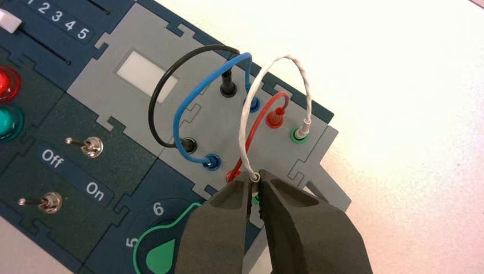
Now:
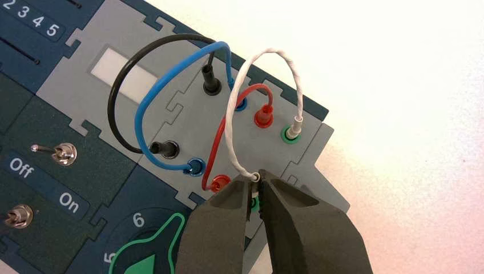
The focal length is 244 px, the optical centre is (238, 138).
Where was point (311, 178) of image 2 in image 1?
[317, 175]
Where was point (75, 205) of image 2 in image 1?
[100, 193]
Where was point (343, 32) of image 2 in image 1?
[348, 41]
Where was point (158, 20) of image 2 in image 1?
[179, 26]
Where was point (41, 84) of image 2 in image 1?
[72, 83]
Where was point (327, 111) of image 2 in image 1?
[332, 114]
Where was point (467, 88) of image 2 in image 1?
[463, 97]
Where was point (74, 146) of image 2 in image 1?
[101, 140]
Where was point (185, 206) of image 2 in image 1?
[201, 198]
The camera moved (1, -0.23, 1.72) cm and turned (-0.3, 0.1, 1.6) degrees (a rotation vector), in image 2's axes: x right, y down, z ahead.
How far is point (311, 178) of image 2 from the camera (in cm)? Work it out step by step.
In image 1: (317, 175)
Lens distortion: small
Without the rotation = (317, 175) rotated by (0.3, -0.1, -1.6) degrees = (317, 171)
Shift in y = 171 - 178 = -7 px, too small to triangulate
Depth by eye ≈ 17.3 cm
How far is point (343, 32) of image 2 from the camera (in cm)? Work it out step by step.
In image 1: (348, 41)
Lens distortion: small
Without the rotation = (348, 41) rotated by (0.3, -0.1, -1.6) degrees = (345, 37)
Shift in y = 37 - 32 = 5 px, too small to triangulate
Depth by eye ≈ 27.8 cm
